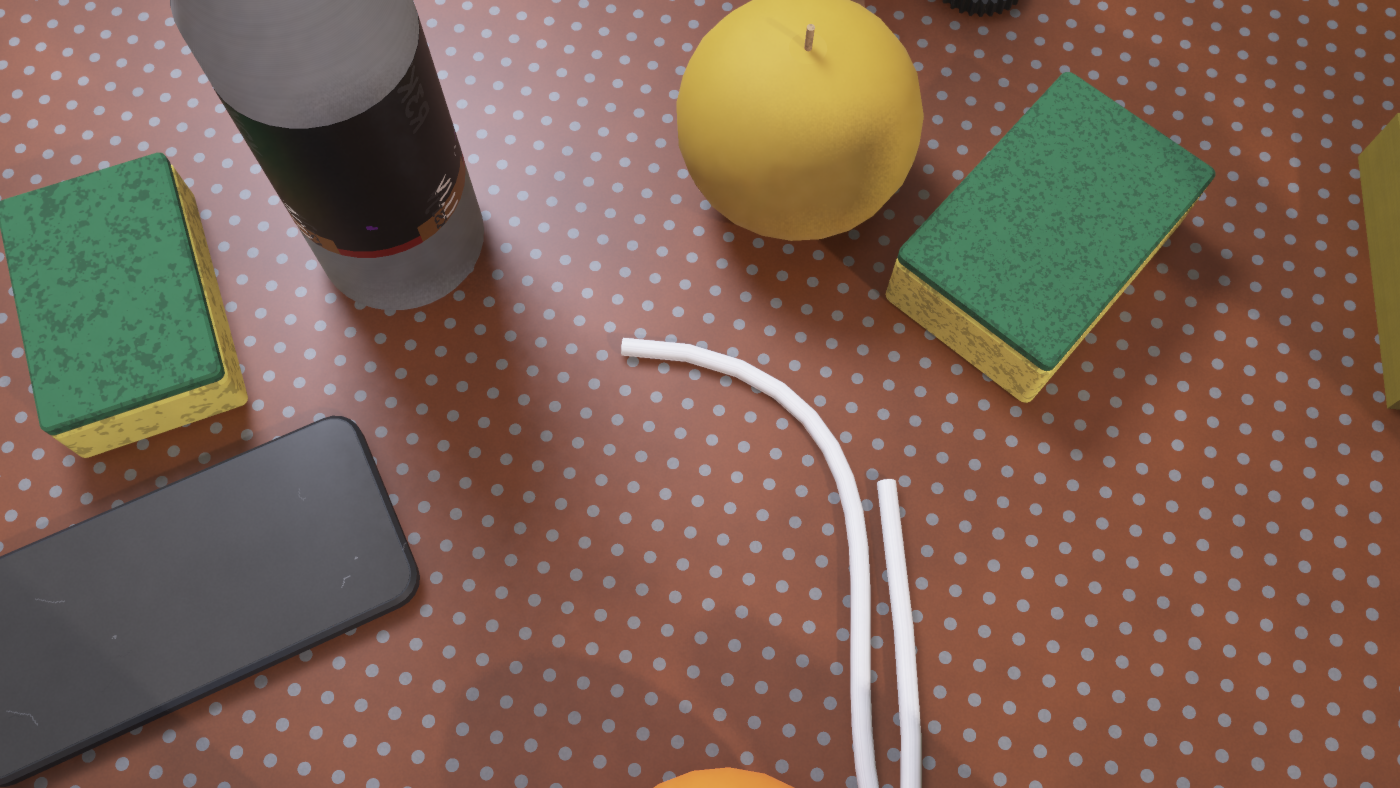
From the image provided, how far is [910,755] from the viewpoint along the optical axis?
1.261 ft

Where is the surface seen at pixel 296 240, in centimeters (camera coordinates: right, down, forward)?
(-14.6, -5.6, 45.5)

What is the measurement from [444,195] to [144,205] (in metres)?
0.110

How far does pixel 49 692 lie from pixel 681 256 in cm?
24.9

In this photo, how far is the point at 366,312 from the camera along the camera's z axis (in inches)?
17.52

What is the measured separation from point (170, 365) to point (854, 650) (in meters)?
0.238

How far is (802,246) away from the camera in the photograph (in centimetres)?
45.5

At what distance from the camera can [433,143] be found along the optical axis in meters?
0.379

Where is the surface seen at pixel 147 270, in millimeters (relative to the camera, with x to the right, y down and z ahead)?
(-184, -41, 418)

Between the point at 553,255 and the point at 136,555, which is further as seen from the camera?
the point at 553,255

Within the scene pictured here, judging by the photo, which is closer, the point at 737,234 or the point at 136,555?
the point at 136,555

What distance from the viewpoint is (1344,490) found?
1.385 ft

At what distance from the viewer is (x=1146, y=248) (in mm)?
416

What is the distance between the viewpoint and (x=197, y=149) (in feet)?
1.540

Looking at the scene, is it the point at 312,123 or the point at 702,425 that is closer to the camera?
the point at 312,123

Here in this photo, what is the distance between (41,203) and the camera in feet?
1.401

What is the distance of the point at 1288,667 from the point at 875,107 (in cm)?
22.1
